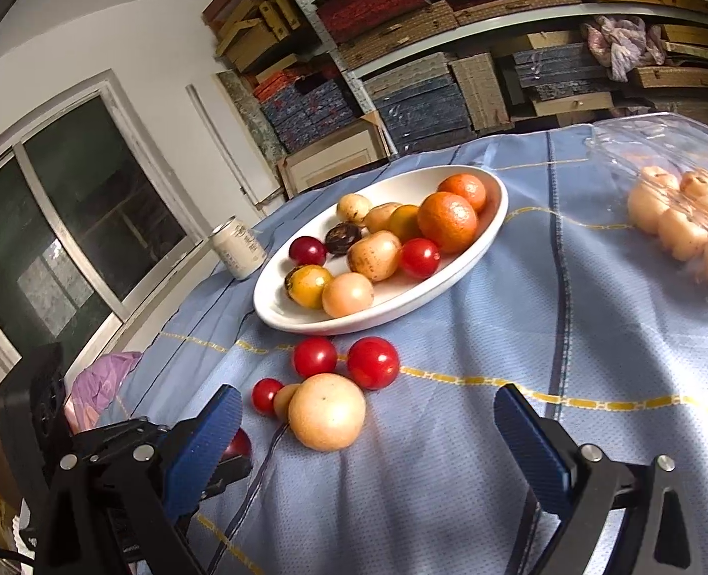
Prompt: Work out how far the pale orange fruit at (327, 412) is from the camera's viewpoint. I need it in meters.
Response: 0.150

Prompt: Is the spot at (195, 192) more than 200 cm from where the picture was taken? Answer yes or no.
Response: No

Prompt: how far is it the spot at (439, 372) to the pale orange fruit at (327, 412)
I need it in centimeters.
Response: 6.8

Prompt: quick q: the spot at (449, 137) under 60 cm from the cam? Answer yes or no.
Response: No

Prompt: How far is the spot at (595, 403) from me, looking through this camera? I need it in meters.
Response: 0.104

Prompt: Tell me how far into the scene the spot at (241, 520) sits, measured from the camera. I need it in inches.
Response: 5.6

